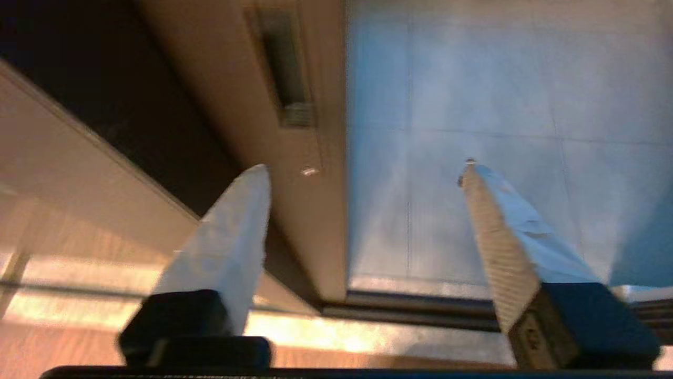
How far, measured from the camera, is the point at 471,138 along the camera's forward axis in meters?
1.374

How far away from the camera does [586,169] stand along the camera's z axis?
4.331 ft

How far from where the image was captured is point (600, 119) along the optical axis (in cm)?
139.8

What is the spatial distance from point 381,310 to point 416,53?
1.109 metres

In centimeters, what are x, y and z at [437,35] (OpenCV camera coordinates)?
(46.7, -74.0, 156.2)

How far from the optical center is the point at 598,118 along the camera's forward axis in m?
1.400

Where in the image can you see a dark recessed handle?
(286, 69)

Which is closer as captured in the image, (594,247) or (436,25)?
(594,247)

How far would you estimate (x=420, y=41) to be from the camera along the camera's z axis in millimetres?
1547

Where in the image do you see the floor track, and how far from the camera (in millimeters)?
(420, 310), 1124 millimeters

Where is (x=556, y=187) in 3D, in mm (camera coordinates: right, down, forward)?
(842, -34, 1295)

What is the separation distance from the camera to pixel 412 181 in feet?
4.297

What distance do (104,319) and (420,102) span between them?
4.646ft

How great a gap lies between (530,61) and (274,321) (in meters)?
1.515

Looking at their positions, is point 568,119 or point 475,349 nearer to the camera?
point 475,349

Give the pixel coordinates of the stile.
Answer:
(315, 221)

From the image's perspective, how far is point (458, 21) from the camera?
1588 millimetres

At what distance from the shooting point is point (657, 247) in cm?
120.5

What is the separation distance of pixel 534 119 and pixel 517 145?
15.2 cm
